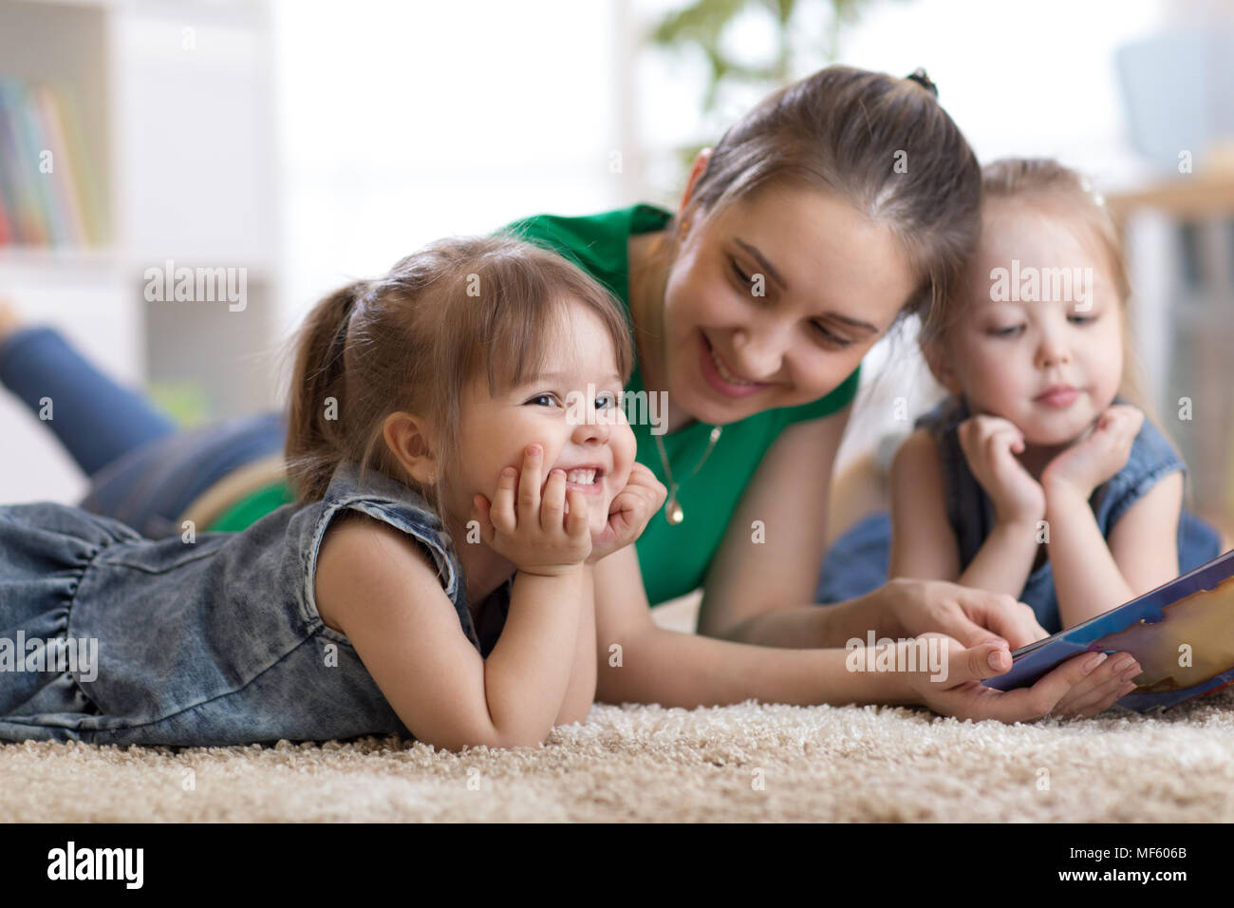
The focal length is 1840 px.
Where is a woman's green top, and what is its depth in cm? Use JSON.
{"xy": [683, 447], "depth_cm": 126.5}
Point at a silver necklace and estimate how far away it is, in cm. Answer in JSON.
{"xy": [673, 485], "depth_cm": 126.5}
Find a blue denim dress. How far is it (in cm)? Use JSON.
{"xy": [979, 519], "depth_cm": 122.7}
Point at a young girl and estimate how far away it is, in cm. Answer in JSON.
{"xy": [1041, 419], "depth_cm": 116.5}
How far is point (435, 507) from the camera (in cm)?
102.2
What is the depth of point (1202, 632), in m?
0.990
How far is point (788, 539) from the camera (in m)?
1.272
